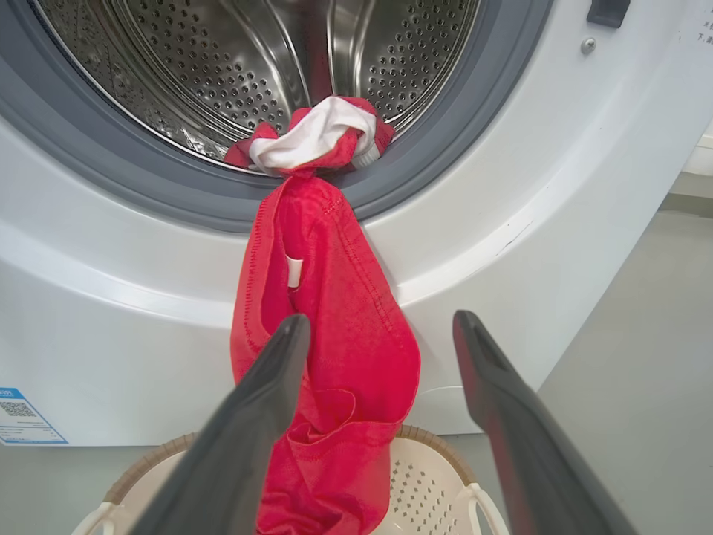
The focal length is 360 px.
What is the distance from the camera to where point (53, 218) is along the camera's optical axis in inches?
10.68

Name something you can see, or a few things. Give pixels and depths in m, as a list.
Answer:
- washing machine (65,297): 0.298 m
- clothes (334,297): 0.241 m

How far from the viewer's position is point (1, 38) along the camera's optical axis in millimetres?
227

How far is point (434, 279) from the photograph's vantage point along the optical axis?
11.65 inches

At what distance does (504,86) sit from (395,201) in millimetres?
101

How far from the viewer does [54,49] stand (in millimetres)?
273

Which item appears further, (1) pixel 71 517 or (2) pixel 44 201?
(1) pixel 71 517

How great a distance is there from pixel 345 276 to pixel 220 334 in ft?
0.483

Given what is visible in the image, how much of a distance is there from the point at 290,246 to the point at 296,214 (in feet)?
0.071

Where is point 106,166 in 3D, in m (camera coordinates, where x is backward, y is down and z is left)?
(-0.254, -0.067, 0.164)

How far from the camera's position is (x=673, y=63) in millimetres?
200

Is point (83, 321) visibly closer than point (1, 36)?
No

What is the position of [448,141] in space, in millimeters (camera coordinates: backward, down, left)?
(-245, -85, -63)

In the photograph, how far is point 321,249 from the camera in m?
0.242

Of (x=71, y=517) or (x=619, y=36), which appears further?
(x=71, y=517)

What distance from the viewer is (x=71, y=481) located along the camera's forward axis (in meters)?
0.379

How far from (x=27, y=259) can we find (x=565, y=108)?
388 millimetres

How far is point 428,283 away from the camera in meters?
0.297
